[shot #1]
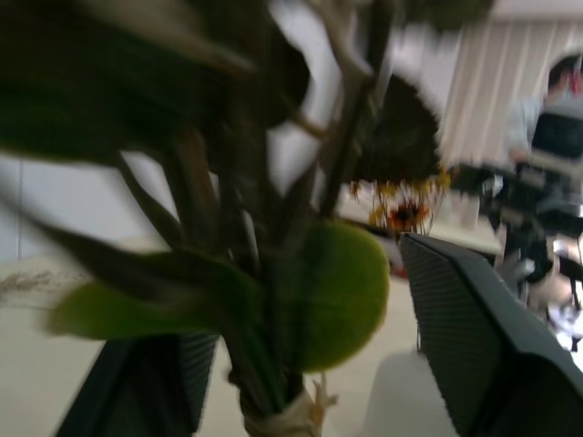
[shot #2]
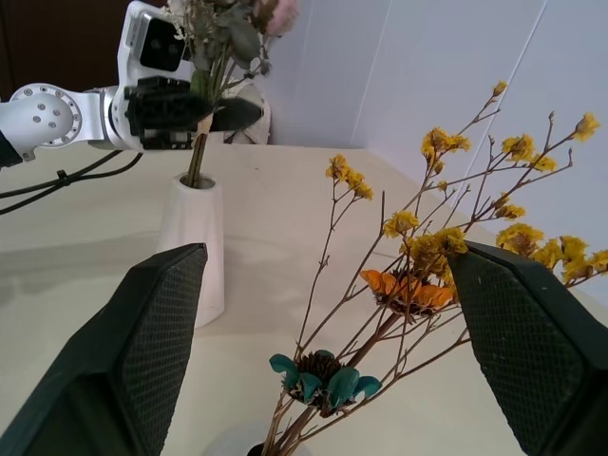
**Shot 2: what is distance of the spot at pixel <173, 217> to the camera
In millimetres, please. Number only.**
332

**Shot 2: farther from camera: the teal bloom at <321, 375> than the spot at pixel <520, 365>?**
yes

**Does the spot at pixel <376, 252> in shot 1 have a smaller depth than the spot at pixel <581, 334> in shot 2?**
no

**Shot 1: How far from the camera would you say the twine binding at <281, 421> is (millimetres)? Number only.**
85

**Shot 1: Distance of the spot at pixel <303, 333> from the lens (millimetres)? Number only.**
80

